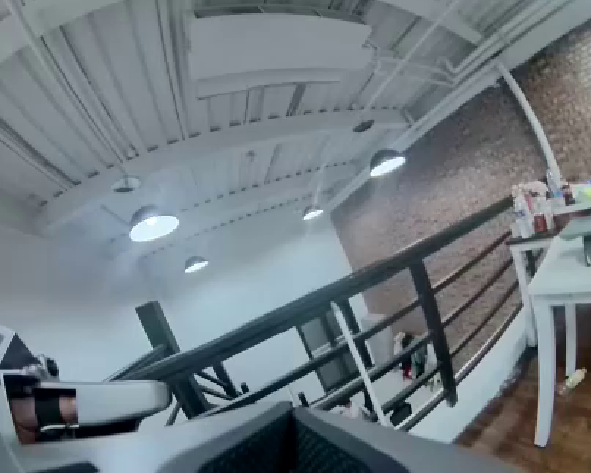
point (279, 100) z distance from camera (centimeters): 272.7
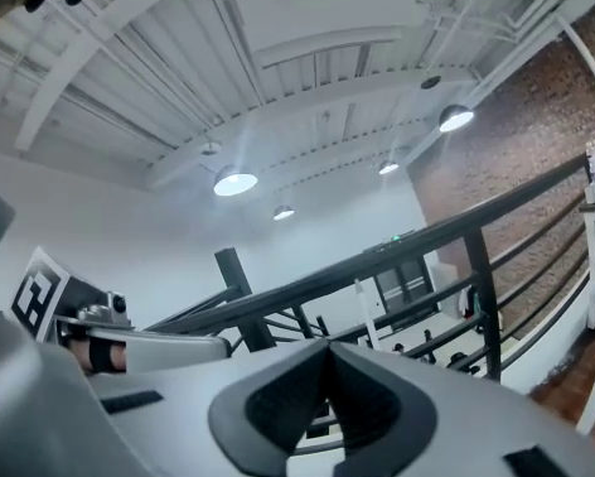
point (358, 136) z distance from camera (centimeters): 413.6
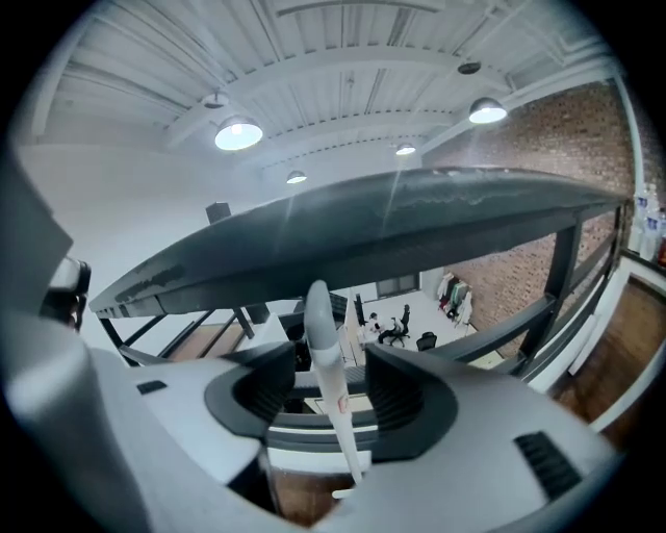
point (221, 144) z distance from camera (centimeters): 125.5
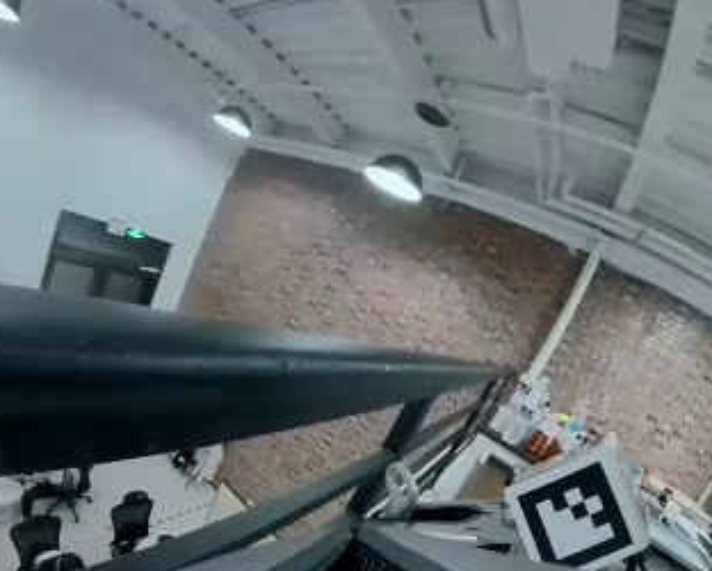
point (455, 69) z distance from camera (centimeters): 284.0
